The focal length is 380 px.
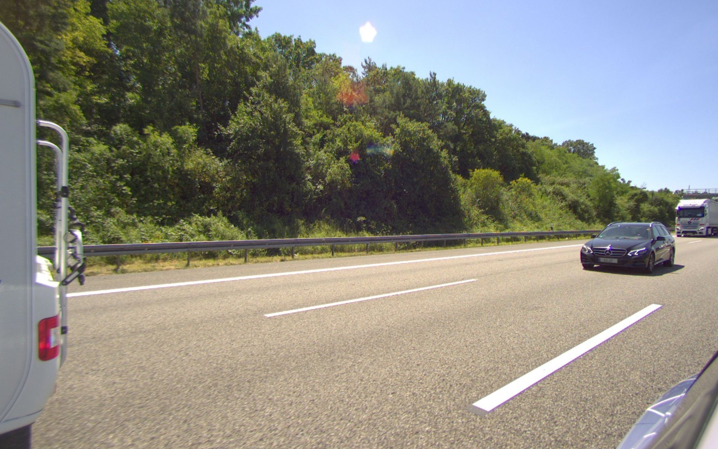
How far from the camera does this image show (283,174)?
1944cm

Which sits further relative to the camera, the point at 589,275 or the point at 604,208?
the point at 604,208

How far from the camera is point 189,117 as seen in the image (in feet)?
8.09

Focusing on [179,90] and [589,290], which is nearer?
[179,90]

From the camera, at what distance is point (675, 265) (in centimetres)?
1266

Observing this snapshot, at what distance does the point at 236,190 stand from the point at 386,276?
429 inches

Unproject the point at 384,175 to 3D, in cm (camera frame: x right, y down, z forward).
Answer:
(163, -302, 2433)

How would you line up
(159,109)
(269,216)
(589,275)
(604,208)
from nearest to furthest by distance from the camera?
(159,109), (589,275), (269,216), (604,208)

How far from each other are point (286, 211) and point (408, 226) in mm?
8432

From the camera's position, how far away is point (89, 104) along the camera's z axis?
2.11 meters

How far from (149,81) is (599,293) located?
28.1ft

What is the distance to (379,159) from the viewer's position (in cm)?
2466

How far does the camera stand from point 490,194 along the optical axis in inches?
1371

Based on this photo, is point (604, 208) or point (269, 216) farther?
point (604, 208)

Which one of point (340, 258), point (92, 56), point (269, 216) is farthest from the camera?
point (269, 216)

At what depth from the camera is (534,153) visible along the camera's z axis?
53.6m

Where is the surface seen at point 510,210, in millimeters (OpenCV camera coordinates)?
(14031, -1242, 35294)

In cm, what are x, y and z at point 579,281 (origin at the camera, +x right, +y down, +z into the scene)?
(531, 131, 919)

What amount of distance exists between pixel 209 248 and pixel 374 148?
1516cm

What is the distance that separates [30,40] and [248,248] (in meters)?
12.2

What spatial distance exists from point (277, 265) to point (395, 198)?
46.1 ft

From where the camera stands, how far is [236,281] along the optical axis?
29.8 ft

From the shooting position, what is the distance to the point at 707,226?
40083mm
